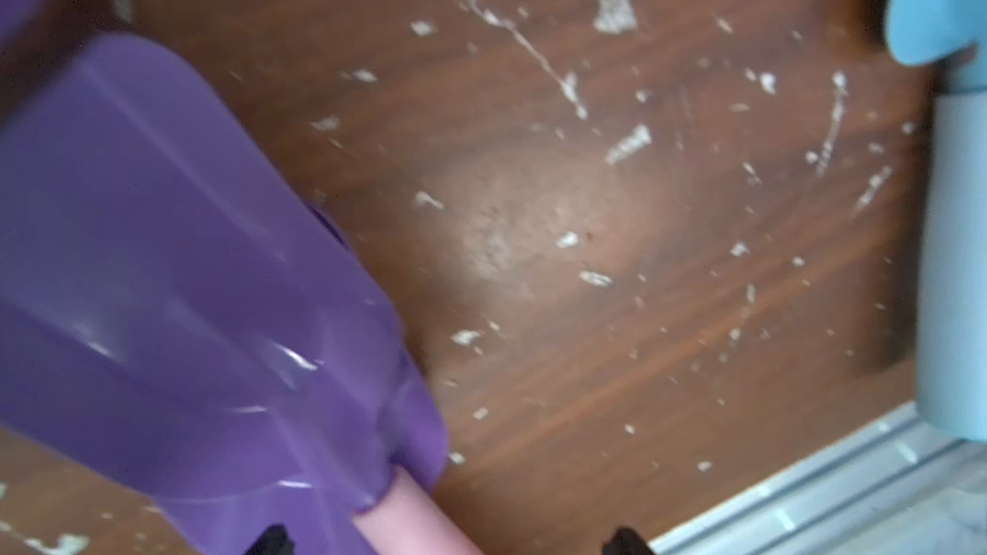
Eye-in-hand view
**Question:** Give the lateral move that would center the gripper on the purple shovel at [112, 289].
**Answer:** Left: 71 millimetres

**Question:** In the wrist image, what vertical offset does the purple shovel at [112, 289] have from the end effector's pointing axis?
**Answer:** Up: 34 millimetres

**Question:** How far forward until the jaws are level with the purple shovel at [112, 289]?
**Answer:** 25 millimetres

